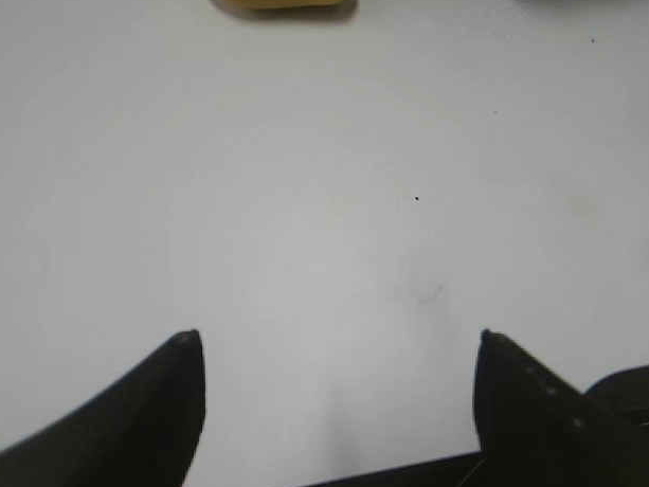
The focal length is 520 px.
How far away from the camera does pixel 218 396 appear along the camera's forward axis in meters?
0.29

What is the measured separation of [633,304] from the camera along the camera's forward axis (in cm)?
29.1

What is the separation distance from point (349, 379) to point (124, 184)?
7.30 inches

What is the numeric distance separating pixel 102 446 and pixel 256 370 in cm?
22.2

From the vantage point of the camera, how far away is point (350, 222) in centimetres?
31.6

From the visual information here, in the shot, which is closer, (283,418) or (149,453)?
(149,453)

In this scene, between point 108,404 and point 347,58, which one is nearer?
point 108,404

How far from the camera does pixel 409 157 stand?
0.33 m

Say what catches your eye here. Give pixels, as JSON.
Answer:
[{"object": "yellow potato-like fruit", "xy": [278, 0]}]

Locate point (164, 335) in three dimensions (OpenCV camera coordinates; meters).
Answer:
(-0.092, 0.052, 0.302)

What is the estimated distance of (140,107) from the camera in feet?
1.14

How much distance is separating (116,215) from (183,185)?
45 mm

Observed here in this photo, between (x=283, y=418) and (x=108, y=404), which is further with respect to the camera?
(x=283, y=418)

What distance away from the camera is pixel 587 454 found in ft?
0.24

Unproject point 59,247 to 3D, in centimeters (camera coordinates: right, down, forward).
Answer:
(-16.2, 0.2, 32.2)

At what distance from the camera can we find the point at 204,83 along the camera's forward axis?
0.35m

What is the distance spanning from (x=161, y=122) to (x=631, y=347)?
311mm

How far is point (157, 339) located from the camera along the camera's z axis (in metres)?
0.30
